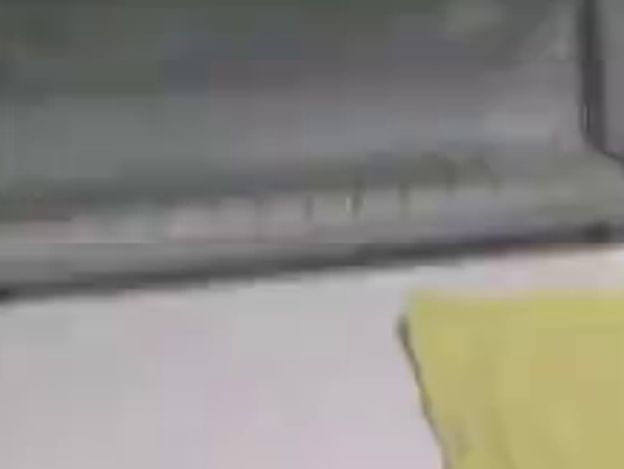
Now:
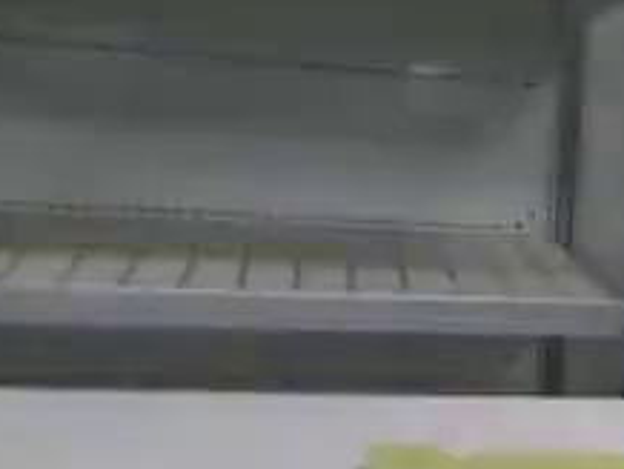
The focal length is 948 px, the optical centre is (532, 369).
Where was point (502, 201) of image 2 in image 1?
[536, 113]
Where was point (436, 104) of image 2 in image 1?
[464, 31]
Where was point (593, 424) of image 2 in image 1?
[595, 270]
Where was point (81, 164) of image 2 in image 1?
[160, 131]
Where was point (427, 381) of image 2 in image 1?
hidden
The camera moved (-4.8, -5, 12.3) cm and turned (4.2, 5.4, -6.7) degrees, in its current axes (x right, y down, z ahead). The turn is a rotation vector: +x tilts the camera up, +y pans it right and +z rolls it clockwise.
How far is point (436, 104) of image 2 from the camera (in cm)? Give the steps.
Same point in image 1: (464, 31)
Lens distortion: small
Corrected for the turn = (464, 31) rotated by (-4.2, -5.4, 6.7) degrees = (412, 94)
Disparity in x = 412 - 436 = -24 px
Pixels from centre = 412 - 532 = -120 px
Depth = (focal length * move right - pixels from centre * move ahead) / disparity = (948 * (-4.8) - (-120) * 12.3) / (-24) = (-4550.4 - (-1476)) / (-24) = -3074.4 / (-24) = 128.1 cm
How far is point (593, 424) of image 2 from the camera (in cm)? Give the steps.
Same point in image 1: (595, 270)
Lens distortion: small
Corrected for the turn = (595, 270) rotated by (-4.2, -5.4, 6.7) degrees = (513, 343)
Disparity in y = 343 - 424 = -81 px
Pixels from centre = 343 - 369 = -26 px
Depth = (focal length * move down - pixels from centre * move ahead) / disparity = (948 * (-5) - (-26) * 12.3) / (-81) = (-4740 - (-319.8)) / (-81) = -4420.2 / (-81) = 54.6 cm
